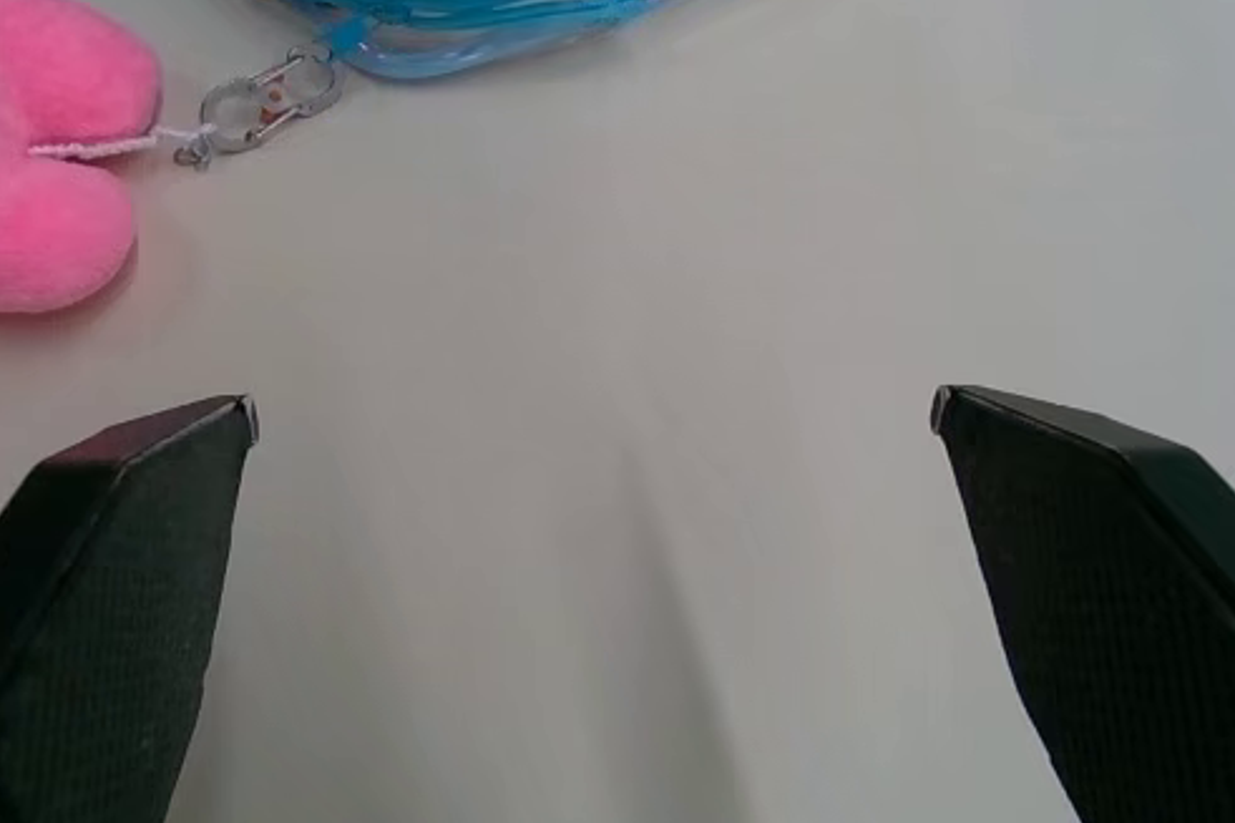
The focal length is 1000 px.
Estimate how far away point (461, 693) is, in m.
0.156
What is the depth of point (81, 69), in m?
0.176
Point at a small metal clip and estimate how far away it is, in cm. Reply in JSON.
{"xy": [247, 111], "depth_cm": 20.0}
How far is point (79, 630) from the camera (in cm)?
6.4
